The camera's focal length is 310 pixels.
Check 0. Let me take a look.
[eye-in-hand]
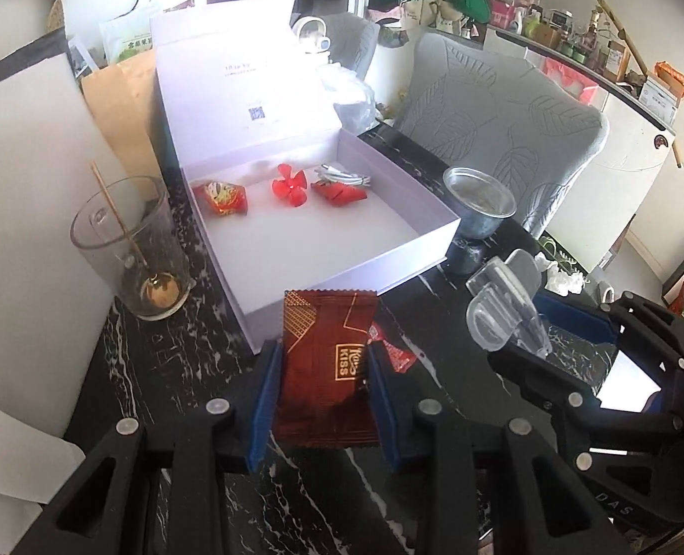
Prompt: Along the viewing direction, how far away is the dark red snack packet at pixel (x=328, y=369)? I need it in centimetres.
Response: 11.5 cm

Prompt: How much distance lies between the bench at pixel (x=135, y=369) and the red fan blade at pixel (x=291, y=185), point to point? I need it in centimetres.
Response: 26.2 cm

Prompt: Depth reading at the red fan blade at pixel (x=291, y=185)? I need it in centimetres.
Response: 35.0 cm

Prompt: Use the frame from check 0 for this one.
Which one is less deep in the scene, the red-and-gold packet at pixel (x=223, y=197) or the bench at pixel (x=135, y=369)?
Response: the bench

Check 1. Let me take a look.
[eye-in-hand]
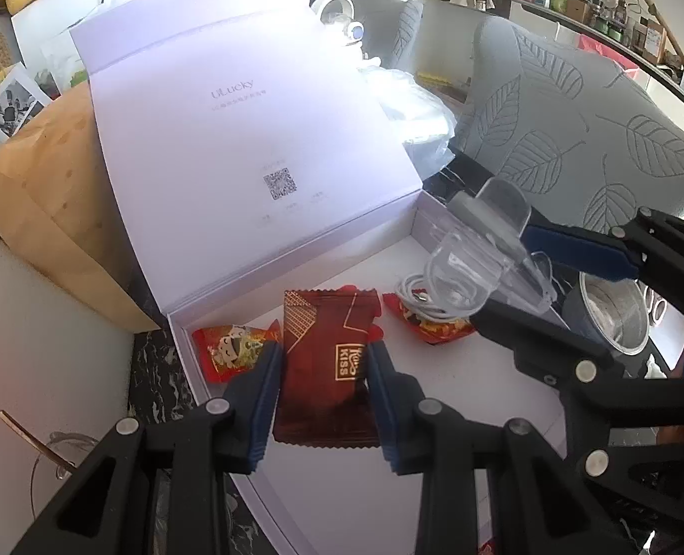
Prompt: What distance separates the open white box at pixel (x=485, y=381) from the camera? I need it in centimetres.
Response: 20.8 cm

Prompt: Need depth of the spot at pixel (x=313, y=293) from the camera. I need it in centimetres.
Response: 13.4 cm

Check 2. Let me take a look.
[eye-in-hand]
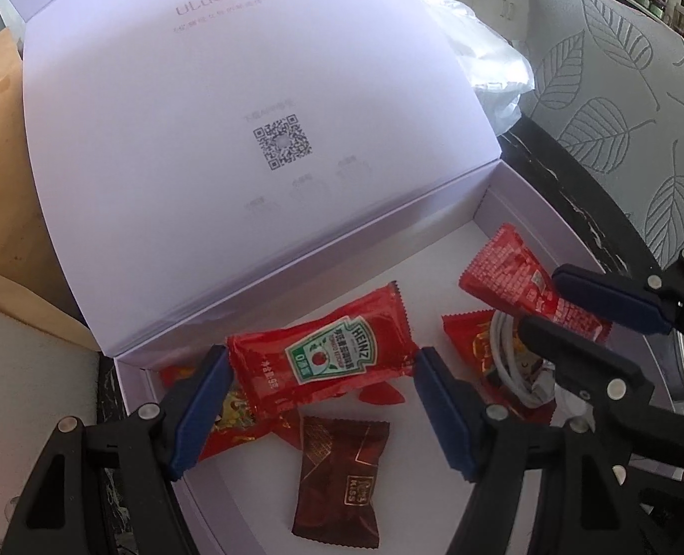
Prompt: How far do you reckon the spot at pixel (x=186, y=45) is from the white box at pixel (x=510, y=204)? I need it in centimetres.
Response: 18.7 cm

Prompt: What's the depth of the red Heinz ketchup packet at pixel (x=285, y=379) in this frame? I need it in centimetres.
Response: 10.9 cm

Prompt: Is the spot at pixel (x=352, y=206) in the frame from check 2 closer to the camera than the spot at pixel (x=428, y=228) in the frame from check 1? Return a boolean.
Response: true

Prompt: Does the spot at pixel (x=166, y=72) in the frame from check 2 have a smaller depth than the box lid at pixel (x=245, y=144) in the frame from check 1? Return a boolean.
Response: true

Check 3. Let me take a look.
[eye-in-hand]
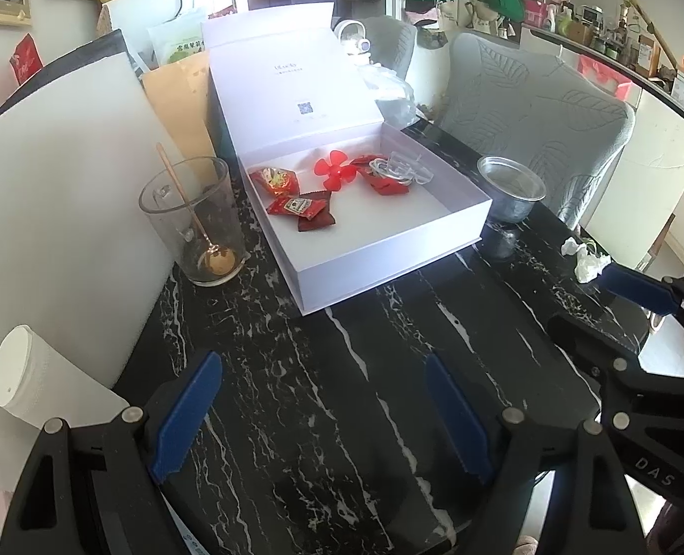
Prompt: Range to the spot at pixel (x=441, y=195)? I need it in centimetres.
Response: 36.7 cm

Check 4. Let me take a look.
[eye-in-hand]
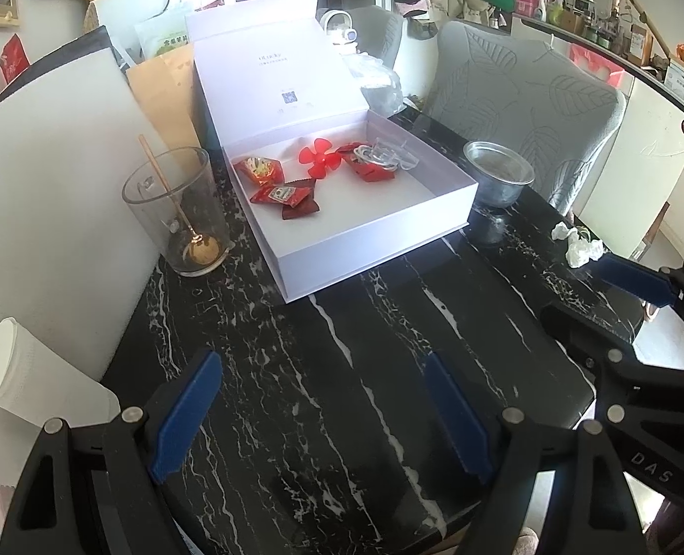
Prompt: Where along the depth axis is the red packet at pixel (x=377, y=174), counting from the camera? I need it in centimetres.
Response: 36.3 cm

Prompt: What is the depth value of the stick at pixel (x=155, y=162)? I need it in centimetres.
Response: 24.3 cm

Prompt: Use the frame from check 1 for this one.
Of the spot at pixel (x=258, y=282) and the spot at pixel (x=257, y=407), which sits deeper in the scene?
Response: the spot at pixel (x=258, y=282)

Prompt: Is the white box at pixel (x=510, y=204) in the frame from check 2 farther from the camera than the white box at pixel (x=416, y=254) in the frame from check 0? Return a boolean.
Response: false

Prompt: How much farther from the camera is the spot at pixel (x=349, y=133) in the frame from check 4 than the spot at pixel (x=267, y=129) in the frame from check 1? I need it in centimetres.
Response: 22.4 cm

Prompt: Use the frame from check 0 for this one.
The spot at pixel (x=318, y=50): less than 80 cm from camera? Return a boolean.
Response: true

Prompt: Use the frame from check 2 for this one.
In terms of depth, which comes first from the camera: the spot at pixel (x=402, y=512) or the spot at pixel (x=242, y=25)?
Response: the spot at pixel (x=242, y=25)

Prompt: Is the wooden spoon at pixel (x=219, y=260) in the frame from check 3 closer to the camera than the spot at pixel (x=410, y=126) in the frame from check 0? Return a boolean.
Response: true

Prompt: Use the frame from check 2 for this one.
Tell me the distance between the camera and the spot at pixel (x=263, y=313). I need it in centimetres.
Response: 14.2 cm

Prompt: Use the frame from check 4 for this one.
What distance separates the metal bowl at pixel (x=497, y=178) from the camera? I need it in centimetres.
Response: 30.4 cm

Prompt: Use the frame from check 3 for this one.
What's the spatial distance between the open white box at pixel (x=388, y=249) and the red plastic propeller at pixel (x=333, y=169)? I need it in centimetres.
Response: 17.0 cm

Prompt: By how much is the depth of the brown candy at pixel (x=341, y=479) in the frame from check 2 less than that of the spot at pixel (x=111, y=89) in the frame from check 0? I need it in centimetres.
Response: 9.6 cm

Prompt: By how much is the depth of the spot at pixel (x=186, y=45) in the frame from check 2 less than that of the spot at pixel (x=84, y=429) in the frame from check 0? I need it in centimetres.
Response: 7.6 cm

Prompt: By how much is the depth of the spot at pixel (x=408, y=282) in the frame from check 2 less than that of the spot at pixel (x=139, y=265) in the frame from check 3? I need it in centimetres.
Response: 8.7 cm

